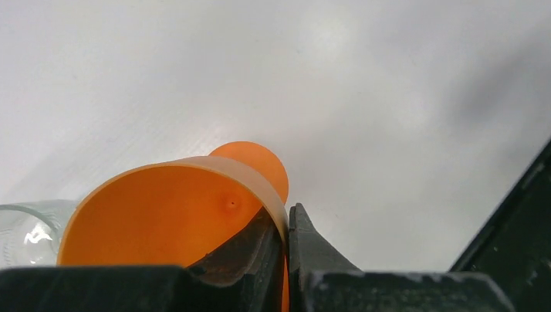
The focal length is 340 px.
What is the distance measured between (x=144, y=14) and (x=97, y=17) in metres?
0.043

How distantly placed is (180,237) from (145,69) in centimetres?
22.6

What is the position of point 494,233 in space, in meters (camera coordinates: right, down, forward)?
(0.249, 0.088, 0.360)

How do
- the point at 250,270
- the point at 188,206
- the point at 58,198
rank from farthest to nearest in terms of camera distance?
the point at 58,198
the point at 188,206
the point at 250,270

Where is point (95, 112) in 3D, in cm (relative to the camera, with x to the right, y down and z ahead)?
(-16.8, -4.0, 32.5)

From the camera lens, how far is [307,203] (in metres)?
0.339

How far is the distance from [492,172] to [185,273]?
16.58 inches

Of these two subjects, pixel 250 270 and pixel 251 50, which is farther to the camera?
pixel 251 50

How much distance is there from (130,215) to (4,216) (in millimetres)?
125

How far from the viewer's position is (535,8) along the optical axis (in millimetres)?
393

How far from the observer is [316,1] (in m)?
0.360

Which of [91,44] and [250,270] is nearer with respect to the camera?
[250,270]

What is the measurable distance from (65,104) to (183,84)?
107mm

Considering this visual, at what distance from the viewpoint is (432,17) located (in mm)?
375

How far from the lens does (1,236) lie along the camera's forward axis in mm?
225

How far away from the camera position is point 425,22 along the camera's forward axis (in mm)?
374

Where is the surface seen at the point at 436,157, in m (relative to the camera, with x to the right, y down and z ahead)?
(0.179, 0.002, 0.360)

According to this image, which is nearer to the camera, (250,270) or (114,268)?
(114,268)

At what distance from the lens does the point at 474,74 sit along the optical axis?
14.77 inches

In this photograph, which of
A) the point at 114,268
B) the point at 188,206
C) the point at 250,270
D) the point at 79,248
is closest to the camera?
the point at 114,268

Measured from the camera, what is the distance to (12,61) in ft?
1.052

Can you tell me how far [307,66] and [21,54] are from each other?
266 millimetres

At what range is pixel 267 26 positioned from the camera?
35.1 cm
